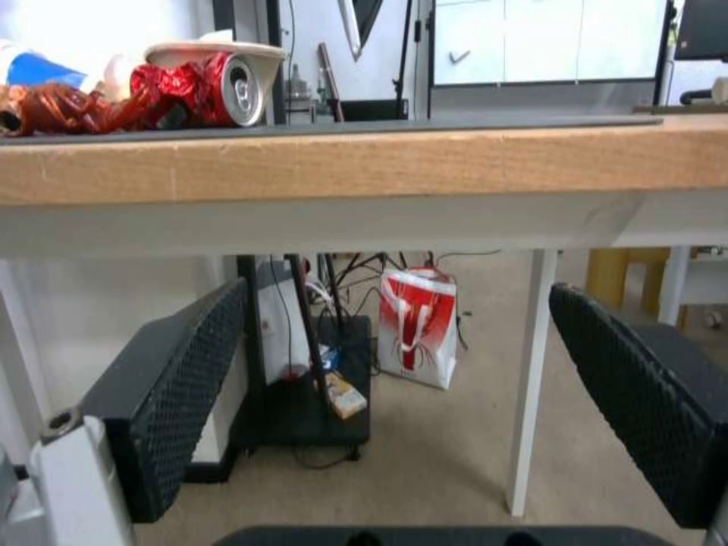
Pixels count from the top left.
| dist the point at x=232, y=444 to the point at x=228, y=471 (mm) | 58 |
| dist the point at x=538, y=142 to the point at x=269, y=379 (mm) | 1158 |
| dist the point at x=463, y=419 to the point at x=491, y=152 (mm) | 1213 |
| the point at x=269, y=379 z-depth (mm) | 1217 |
